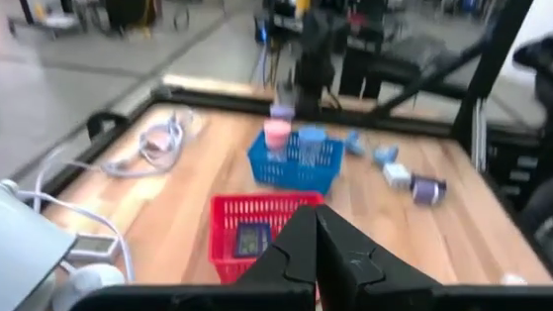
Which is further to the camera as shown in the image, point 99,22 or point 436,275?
point 99,22

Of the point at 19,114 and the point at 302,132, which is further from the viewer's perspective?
the point at 19,114

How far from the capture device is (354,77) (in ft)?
3.337

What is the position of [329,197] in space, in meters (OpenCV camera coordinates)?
(0.089, 0.070, 0.532)

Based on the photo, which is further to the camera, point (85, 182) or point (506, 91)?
point (506, 91)

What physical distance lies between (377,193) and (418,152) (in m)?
0.198

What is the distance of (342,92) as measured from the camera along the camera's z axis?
1051 mm

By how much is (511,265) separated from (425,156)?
275mm

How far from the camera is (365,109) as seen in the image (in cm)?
80.8

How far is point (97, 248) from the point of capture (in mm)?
397

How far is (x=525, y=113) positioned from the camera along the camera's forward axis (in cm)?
292.5

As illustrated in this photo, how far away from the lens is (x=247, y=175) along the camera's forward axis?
56.7cm

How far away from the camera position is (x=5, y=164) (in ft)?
5.983

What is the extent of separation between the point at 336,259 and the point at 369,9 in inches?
52.34

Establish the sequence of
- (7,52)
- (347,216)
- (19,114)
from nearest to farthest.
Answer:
(347,216) → (19,114) → (7,52)

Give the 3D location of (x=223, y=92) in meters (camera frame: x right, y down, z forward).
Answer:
(-0.134, -0.158, 0.817)

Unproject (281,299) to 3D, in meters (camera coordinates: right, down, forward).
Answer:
(0.001, 0.016, 0.035)

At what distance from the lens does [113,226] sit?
436 mm

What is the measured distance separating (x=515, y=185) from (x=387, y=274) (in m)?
0.905

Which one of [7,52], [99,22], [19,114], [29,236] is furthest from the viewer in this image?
[99,22]

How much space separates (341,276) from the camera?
7.1cm

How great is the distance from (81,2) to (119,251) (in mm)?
4581

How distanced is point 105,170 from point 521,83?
438.0 cm
